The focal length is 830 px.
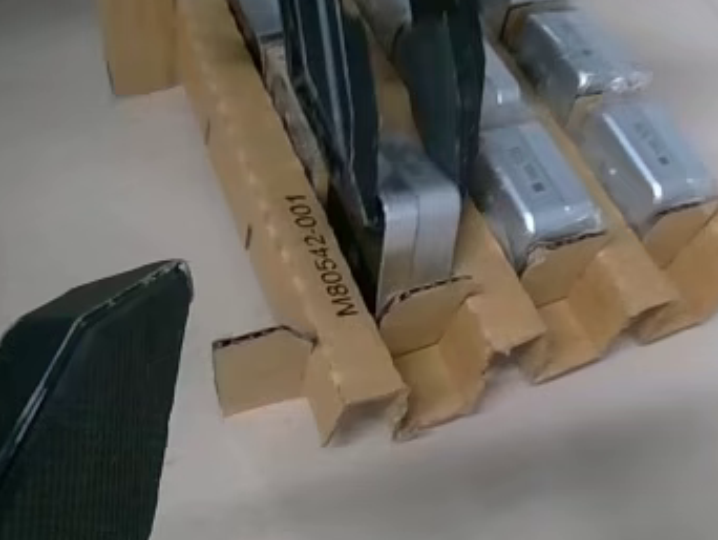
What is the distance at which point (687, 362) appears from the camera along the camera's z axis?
0.861 feet

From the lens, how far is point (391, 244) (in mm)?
215

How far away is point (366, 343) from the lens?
8.40 inches

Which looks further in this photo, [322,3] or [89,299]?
[322,3]

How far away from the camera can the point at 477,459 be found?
0.237m

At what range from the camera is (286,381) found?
0.230 m

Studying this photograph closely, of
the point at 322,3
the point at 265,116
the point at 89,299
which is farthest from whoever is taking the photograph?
the point at 265,116

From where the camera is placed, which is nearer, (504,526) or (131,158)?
(504,526)

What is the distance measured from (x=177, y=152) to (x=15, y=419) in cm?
23.3

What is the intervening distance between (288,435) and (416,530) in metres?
0.044

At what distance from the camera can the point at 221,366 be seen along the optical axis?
213 millimetres

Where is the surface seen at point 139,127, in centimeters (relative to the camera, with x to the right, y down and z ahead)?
(-7.7, -5.1, 29.4)

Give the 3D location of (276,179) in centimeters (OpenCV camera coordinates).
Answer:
(-2.3, -2.6, 23.9)

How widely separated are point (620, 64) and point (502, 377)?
110 millimetres

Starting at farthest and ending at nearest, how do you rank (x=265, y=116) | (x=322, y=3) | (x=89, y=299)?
(x=265, y=116)
(x=322, y=3)
(x=89, y=299)

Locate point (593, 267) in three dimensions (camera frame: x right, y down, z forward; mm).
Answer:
(68, -1, 238)

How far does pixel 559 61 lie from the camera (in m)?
0.267

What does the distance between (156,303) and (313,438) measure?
0.152 metres

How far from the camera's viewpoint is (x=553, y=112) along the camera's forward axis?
0.880 feet

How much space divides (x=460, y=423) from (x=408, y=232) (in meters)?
0.063

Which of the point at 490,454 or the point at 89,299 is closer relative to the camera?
the point at 89,299

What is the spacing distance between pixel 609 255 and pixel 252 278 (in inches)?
4.32

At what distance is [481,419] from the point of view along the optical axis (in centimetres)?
24.4
